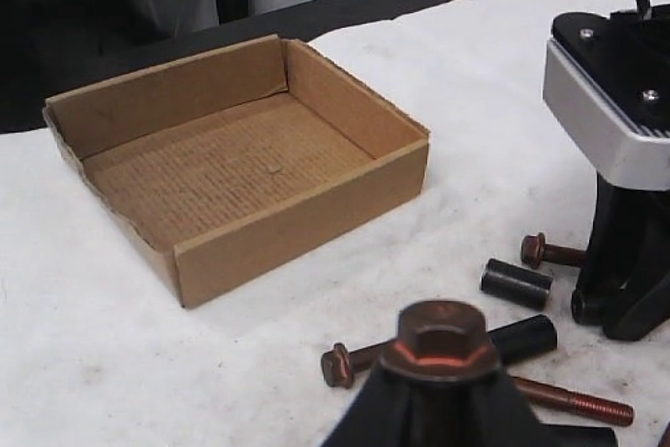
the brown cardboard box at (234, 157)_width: 162 mm.
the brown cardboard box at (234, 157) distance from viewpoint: 406 mm.
